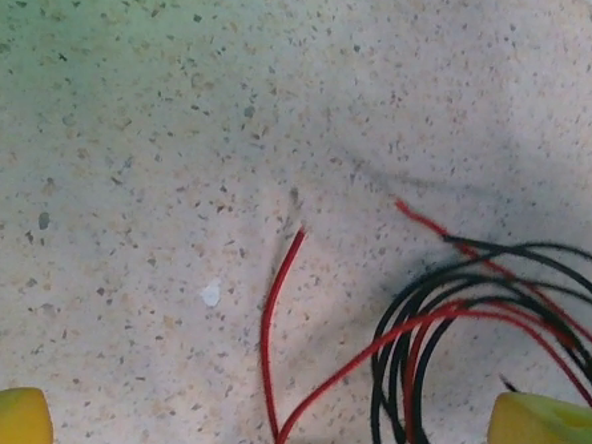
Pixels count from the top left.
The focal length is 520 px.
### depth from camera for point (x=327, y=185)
About 21.8 cm.

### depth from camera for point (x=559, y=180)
About 30.5 cm.

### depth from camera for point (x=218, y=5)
About 19.4 cm.

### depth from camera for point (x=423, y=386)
About 24.4 cm.

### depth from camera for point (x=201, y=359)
About 18.6 cm.

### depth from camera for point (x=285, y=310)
About 20.5 cm.

